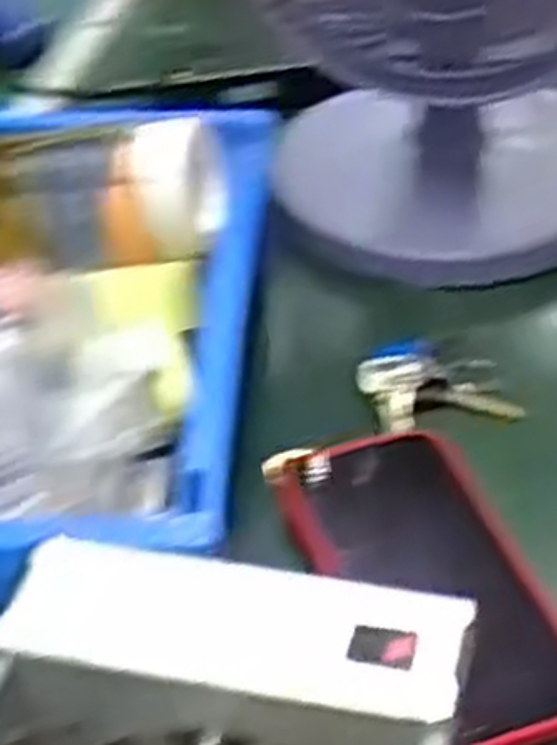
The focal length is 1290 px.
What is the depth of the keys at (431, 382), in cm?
63.2
